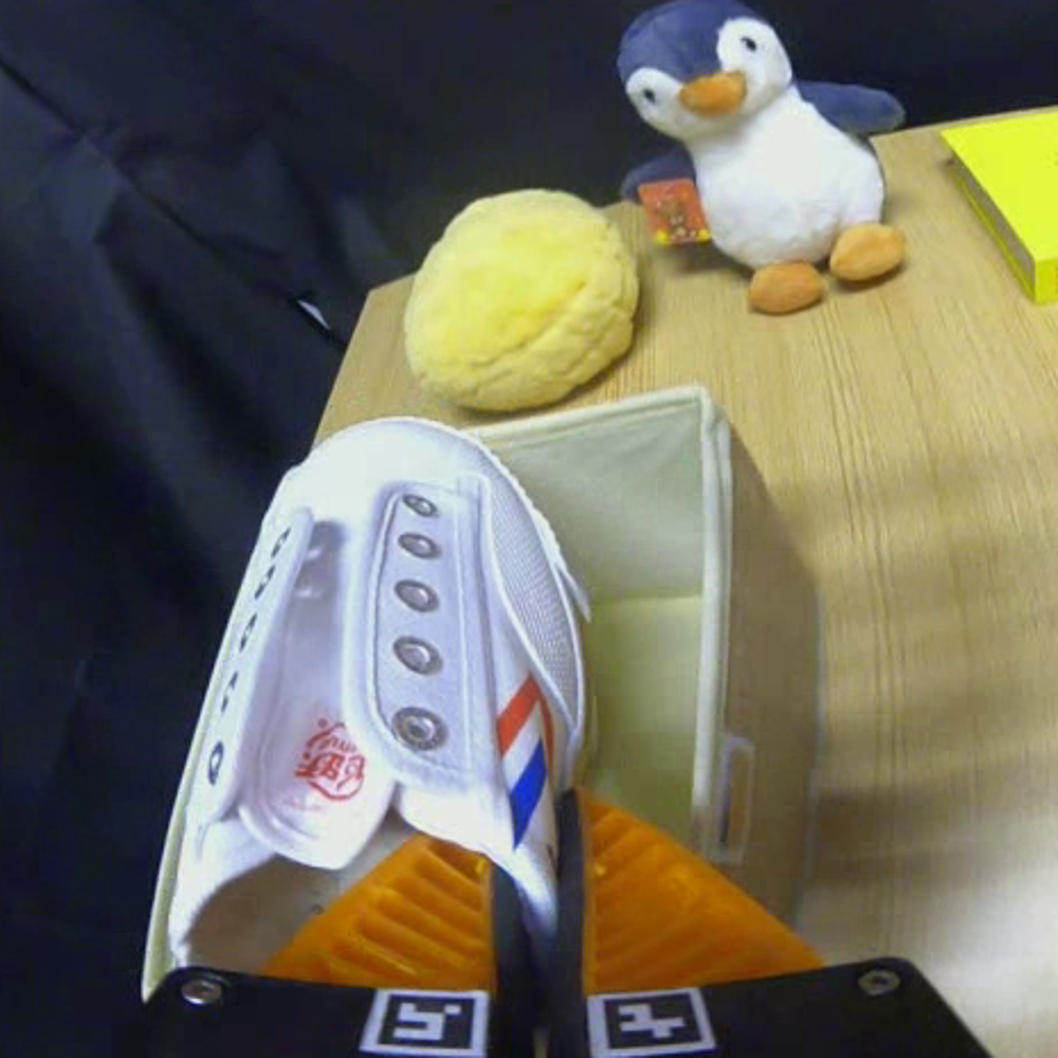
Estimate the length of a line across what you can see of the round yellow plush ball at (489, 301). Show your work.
Actual span ≈ 14.2 cm
Endpoints: (408, 301), (635, 301)
Apparent span = 635 − 408 = 227 px
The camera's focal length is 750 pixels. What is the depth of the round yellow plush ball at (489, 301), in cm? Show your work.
Depth = focal length × actual span ÷ apparent span = 750 × 14.2 ÷ 227 = 46.9 cm
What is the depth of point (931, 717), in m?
0.27
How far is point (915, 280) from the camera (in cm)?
40.4
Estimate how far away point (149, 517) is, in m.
0.87
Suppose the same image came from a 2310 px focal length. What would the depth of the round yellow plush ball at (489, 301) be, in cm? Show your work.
Depth = focal length × actual span ÷ apparent span = 2310 × 14.2 ÷ 227 = 144.5 cm
